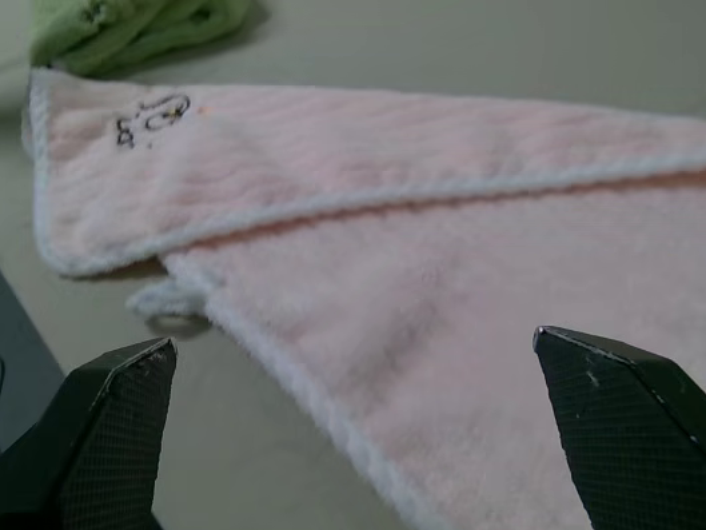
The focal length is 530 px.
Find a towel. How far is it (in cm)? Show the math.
Location: (82, 36)
Endpoints: (32, 37), (216, 37)
Apparent size = 216 - 32 = 184 px
Real size ≈ 12.8 cm
Depth = focal length · real size / apparent size = 530 · 12.8 / 184 = 36.9 cm
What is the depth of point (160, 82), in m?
0.36
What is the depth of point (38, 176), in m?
0.29
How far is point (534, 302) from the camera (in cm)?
18.2
